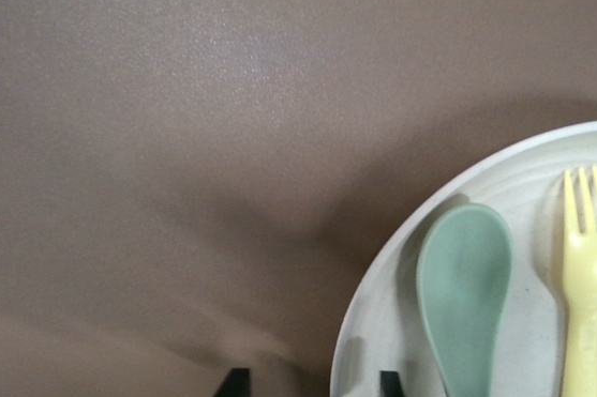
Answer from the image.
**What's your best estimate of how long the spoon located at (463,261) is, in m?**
I'd put the spoon located at (463,261) at 0.076 m.

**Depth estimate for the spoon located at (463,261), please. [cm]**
Approximately 15.9 cm.

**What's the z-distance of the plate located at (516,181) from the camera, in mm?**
Depth: 162 mm.

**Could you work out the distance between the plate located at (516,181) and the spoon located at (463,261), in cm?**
~3.8 cm

